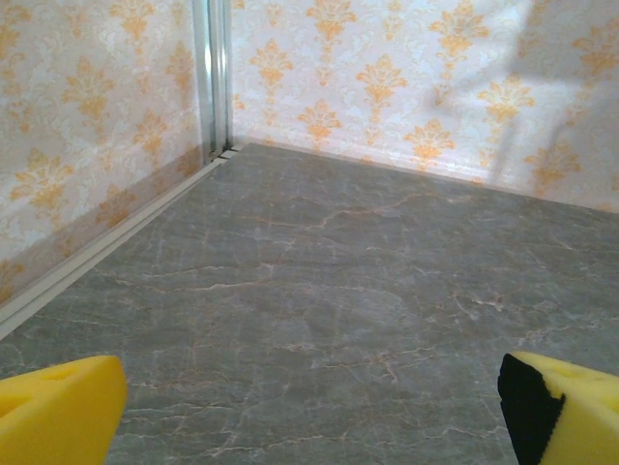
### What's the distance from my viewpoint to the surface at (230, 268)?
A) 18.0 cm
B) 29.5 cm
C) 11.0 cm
B

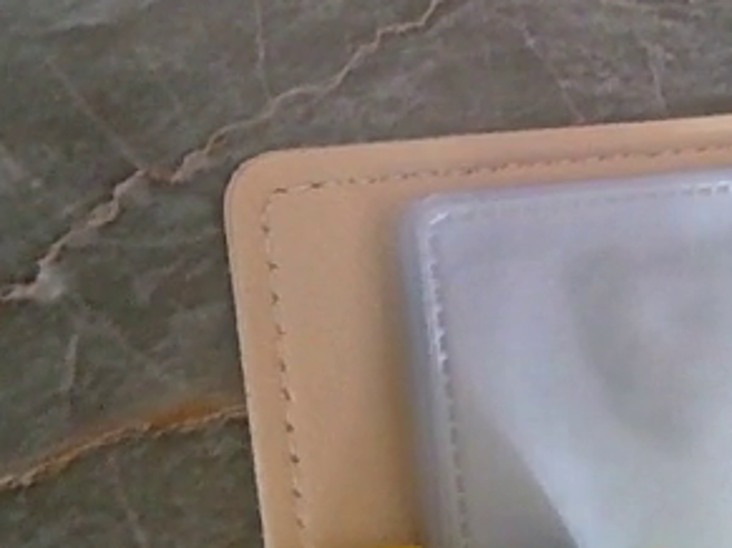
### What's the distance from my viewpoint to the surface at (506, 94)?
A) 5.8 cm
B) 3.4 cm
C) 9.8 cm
C

